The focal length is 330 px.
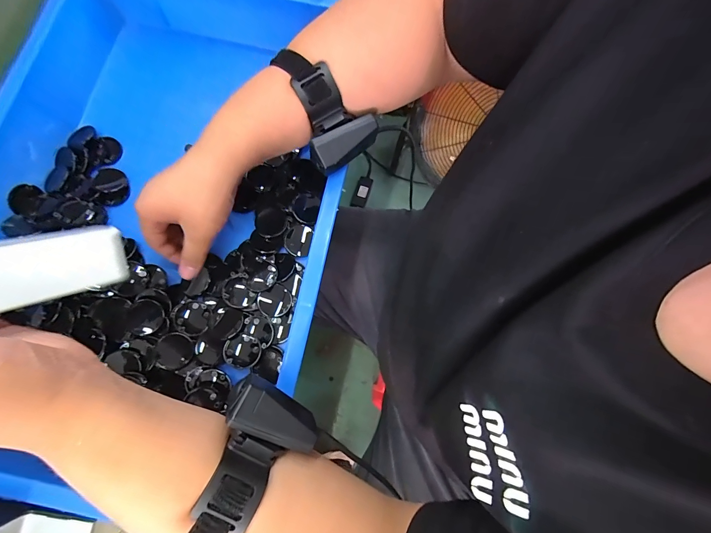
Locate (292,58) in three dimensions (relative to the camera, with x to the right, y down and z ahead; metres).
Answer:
(-0.056, -0.188, 0.295)

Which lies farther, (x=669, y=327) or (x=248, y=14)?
(x=248, y=14)

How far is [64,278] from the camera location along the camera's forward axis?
0.22 m

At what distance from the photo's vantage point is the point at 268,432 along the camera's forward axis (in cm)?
23.1

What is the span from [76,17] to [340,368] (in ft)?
3.25

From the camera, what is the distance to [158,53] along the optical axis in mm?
459

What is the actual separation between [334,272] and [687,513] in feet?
1.41

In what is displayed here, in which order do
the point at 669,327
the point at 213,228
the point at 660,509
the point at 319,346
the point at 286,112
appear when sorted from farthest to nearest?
the point at 319,346 > the point at 213,228 > the point at 286,112 > the point at 669,327 > the point at 660,509

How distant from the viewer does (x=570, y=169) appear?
0.19 metres

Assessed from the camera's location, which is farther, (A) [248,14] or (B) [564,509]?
(A) [248,14]

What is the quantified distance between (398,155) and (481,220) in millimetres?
1086

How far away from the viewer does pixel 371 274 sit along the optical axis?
513 millimetres

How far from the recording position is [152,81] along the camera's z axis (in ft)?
1.50

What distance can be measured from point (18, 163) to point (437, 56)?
18.63 inches

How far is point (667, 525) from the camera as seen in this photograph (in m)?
0.15

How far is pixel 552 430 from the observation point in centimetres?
18.3

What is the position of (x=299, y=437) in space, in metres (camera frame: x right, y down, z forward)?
(-0.041, 0.126, 0.241)

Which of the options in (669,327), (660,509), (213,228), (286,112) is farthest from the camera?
(213,228)

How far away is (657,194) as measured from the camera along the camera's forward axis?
160mm

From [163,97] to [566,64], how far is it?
49.0cm

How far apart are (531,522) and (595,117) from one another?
238 mm

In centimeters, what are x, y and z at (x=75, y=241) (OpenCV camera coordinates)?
(-19.3, -1.7, 22.7)

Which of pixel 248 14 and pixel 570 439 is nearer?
pixel 570 439
